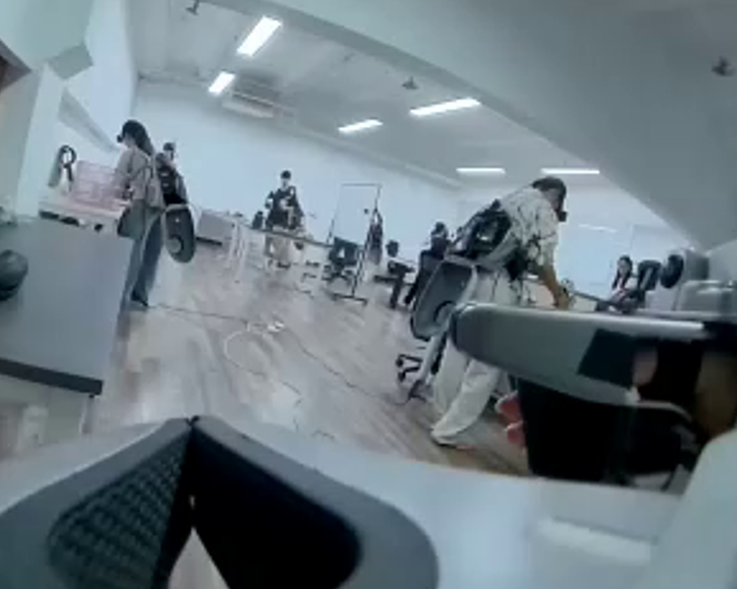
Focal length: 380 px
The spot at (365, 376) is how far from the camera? 126.1 in.
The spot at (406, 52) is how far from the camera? 88.4 in.
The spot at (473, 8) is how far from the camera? 96.3 in.
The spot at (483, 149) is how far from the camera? 238.7 in.
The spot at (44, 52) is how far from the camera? 42.7 in.
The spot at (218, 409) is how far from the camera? 74.8 in.
